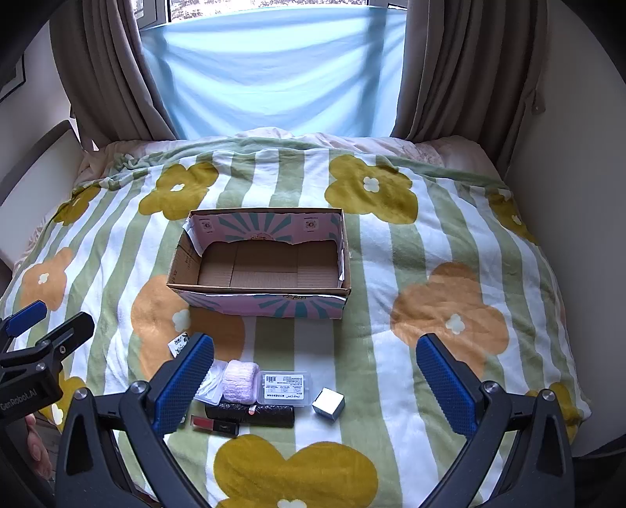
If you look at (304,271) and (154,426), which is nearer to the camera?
(154,426)

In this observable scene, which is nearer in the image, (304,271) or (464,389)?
(464,389)

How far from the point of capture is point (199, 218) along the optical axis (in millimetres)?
420

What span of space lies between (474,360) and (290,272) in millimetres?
374

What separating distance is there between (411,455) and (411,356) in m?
0.17

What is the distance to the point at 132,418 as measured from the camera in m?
0.05

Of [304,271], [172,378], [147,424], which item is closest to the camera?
[147,424]

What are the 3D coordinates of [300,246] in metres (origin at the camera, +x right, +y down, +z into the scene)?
(-0.021, -0.034, 0.473)

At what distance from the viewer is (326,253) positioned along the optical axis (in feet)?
1.52

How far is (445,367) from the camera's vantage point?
81mm

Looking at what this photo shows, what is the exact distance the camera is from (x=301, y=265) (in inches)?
17.79

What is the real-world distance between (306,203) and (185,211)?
30.0cm

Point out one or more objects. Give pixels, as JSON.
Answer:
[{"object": "flowery bed blanket", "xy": [391, 250]}, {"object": "open cardboard box", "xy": [258, 291]}]

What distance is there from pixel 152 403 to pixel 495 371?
45.6 centimetres

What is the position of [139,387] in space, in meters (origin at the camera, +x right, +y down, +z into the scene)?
(-0.064, 0.046, 0.063)

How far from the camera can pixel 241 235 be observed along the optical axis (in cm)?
46.4

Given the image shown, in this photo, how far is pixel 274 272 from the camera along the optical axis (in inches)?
17.53

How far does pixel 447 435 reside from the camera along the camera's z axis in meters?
0.25
